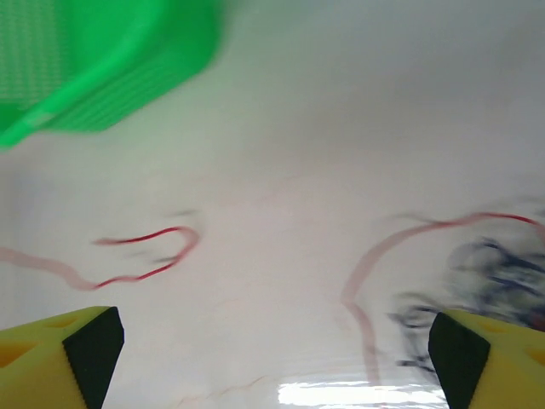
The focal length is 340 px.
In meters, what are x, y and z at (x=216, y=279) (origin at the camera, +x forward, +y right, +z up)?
(0.280, -0.045, -0.062)

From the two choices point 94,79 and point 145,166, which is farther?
point 145,166

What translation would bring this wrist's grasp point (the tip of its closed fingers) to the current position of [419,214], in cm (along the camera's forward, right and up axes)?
(11.3, 9.1, 2.8)

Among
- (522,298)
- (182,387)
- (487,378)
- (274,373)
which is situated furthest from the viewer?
(182,387)

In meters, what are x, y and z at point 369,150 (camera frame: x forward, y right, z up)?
(0.224, 0.066, 0.036)

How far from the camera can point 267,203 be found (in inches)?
10.24

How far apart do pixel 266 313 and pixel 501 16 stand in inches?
9.57

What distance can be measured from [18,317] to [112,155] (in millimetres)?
270

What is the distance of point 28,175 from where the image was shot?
442mm

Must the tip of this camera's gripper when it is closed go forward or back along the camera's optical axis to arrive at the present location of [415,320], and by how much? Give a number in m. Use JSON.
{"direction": "forward", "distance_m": 0.110}

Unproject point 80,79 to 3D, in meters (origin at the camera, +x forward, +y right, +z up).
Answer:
(0.224, -0.129, 0.084)

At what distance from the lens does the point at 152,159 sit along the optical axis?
326 millimetres

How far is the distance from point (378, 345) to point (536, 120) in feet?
0.523

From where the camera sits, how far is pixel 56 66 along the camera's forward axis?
36.3 cm

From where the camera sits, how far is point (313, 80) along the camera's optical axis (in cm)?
24.6

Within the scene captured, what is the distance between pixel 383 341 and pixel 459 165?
4.66 inches

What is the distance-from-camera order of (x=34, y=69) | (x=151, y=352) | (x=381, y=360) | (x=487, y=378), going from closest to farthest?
(x=487, y=378) < (x=381, y=360) < (x=151, y=352) < (x=34, y=69)

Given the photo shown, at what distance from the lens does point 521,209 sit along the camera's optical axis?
18.1 centimetres

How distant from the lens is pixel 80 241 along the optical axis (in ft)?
1.238

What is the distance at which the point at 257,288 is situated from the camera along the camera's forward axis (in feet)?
0.854

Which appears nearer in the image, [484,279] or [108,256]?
[484,279]

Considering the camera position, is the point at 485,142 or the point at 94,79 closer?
the point at 485,142

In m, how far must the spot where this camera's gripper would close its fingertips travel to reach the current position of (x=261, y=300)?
0.169

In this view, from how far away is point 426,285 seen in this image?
7.96 inches

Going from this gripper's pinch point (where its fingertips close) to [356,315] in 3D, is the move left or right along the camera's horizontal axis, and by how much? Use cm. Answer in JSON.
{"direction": "right", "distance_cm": 5.6}

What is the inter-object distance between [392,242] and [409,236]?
0.036 ft

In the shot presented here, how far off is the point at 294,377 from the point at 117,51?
251 millimetres
